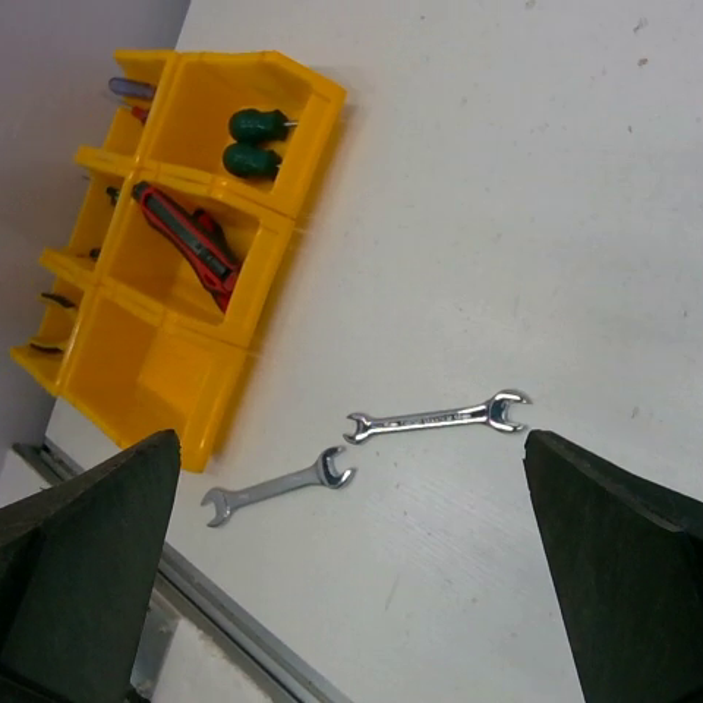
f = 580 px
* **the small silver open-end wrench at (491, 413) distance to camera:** 391 mm
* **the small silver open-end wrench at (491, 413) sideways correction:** Right 94 mm
